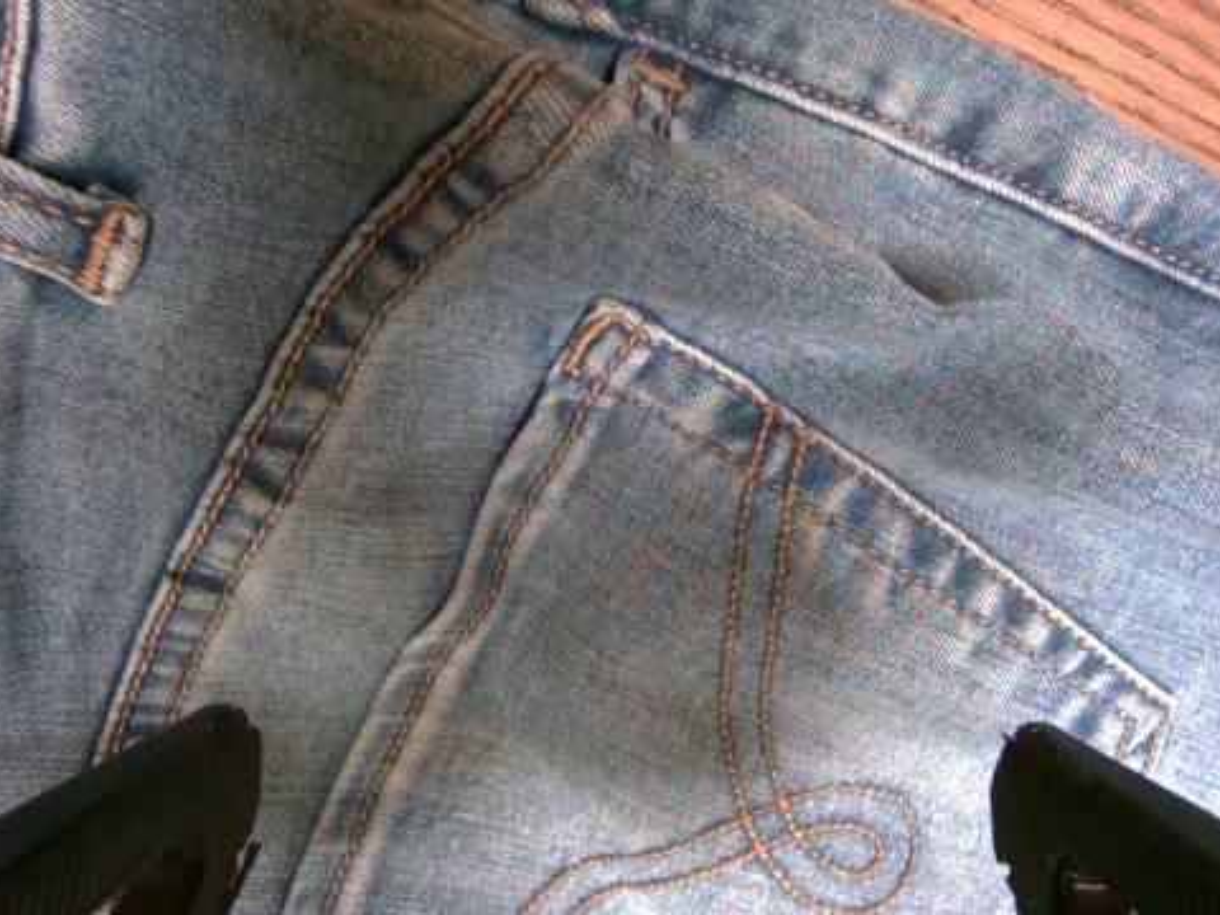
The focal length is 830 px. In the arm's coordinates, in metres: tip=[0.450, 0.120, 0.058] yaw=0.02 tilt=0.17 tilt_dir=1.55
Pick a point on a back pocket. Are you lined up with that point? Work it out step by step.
Back pocket: at (834, 659)
Where the gripper would land: (626, 603)
Error right in the image ≈ 0.034 m
Error up in the image ≈ -0.010 m
Image right, in the arm's axes = (cos(yaw), sin(yaw)) = (cos(0.02), sin(0.02)) = (1.000, 0.020)
Image up, in the arm's axes = (-sin(yaw), cos(yaw)) = (-0.020, 1.000)
Move = error right × image right + error up × image up = 0.034 × (1.000, 0.020) + (-0.010) × (-0.020, 1.000) = (0.034, -0.009) m
New position = tip + move = (0.450, 0.120) + (0.034, -0.009) = (0.484, 0.111) m
Length of the move = √(0.034² + (-0.009)²) = 0.035 m
Lined up (within 0.02 m)? 0.035 ≥ 0.02, so no
